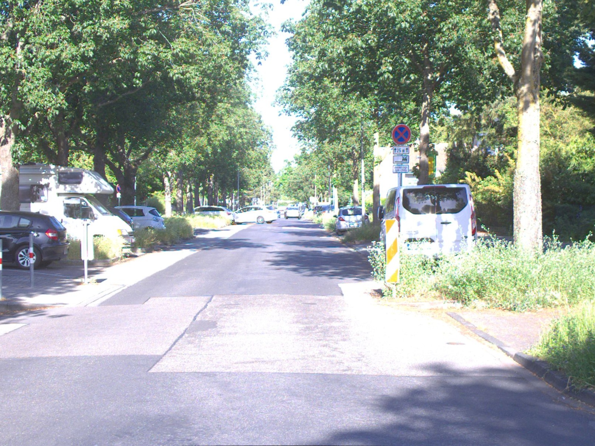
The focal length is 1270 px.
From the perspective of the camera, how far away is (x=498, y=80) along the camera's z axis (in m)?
35.4

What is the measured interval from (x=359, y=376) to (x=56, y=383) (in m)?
2.77

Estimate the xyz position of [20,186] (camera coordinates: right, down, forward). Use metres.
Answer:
(-7.80, -1.02, 35.77)

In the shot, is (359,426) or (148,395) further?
(148,395)

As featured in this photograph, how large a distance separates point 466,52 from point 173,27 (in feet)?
27.7

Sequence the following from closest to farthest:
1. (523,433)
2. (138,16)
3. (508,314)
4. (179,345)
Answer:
(523,433) → (179,345) → (508,314) → (138,16)

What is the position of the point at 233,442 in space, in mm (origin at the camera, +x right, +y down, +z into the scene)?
(-419, 1424, 8333)

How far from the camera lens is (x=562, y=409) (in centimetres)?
1011

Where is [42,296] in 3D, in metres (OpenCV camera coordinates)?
(-4.33, 1.24, 21.62)

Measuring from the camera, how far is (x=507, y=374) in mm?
12094

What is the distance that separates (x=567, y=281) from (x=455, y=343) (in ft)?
15.1

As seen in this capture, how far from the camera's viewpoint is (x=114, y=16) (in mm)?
31230

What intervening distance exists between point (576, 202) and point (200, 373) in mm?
37560

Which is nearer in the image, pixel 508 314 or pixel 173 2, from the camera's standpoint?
pixel 508 314

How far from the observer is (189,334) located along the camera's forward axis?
1564cm

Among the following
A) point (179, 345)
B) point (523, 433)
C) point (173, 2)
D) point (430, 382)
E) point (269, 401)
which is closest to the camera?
point (523, 433)

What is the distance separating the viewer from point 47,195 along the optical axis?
3930 centimetres

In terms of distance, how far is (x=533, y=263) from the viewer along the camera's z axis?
18.8 m

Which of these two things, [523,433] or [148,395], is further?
[148,395]

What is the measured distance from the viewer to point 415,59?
3551cm

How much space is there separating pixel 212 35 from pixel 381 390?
2662 centimetres

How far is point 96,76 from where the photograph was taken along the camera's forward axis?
35502mm

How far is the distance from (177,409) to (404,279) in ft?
36.8
